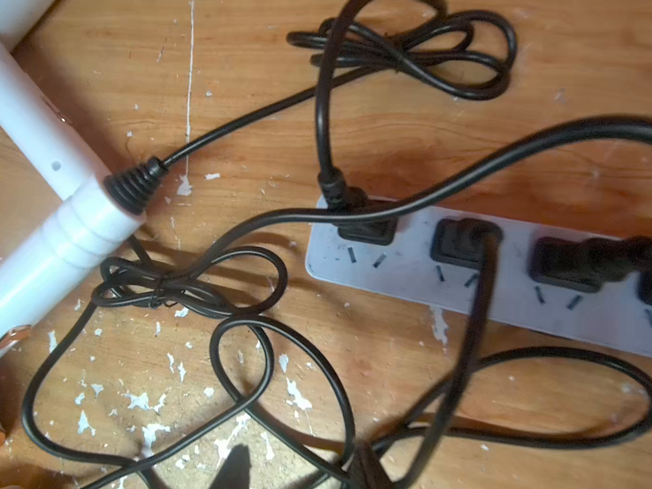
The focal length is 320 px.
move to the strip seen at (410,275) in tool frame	5.1 cm to the right, 1.9 cm up, 7.8 cm forward
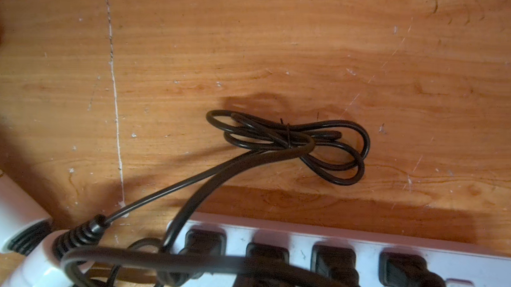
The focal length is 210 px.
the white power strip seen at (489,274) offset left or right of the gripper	13.9 cm to the right
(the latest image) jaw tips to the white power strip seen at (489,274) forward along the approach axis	2.4 cm
